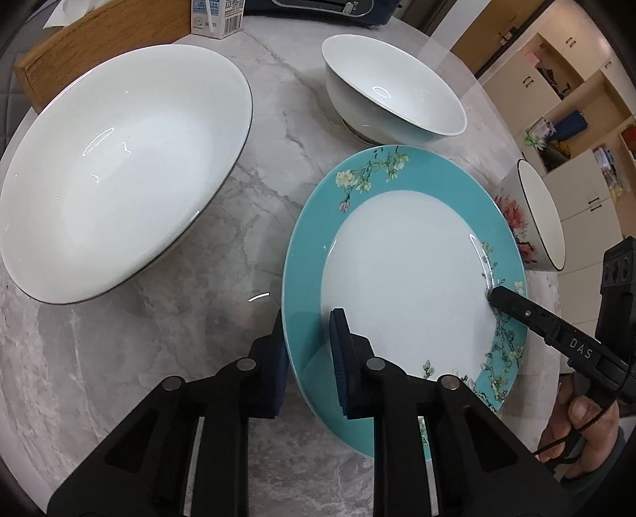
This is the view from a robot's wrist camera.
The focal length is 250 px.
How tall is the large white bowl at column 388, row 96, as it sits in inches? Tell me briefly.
It stands 2.4 inches high.

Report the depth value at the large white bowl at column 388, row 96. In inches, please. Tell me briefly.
I'd say 6.9 inches.

